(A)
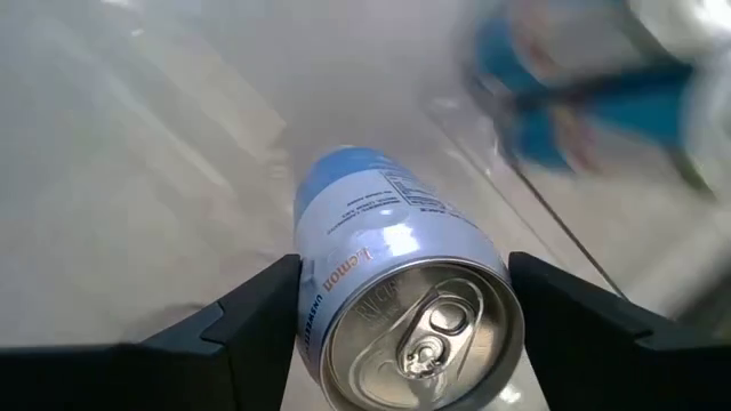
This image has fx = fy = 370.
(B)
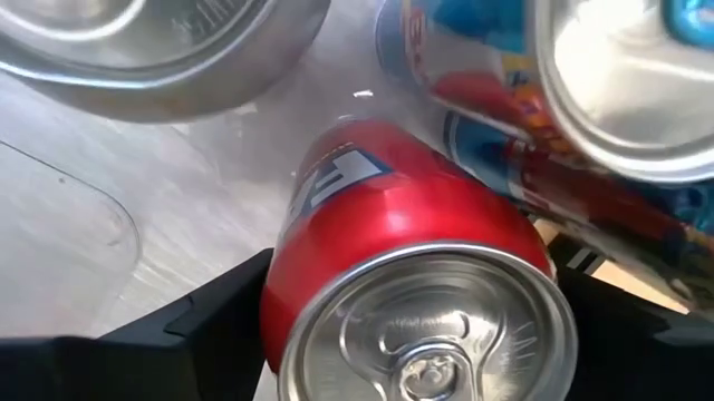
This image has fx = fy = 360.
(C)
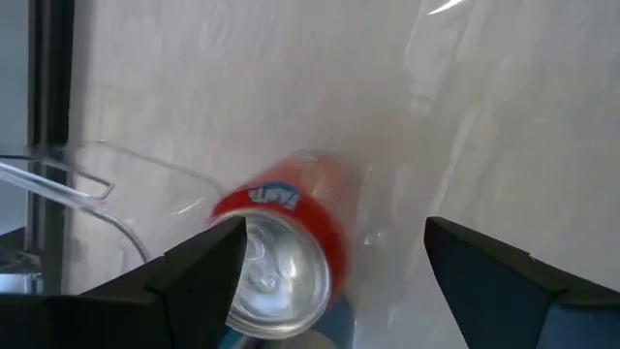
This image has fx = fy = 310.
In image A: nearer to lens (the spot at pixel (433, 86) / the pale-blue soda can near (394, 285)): pale-blue soda can near (394, 285)
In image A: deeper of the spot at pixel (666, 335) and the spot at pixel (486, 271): spot at pixel (486, 271)
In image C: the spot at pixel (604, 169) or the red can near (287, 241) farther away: spot at pixel (604, 169)
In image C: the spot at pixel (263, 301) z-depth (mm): 120
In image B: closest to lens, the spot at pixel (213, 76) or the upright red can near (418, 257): upright red can near (418, 257)
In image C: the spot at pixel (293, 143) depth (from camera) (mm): 230
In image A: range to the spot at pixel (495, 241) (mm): 271
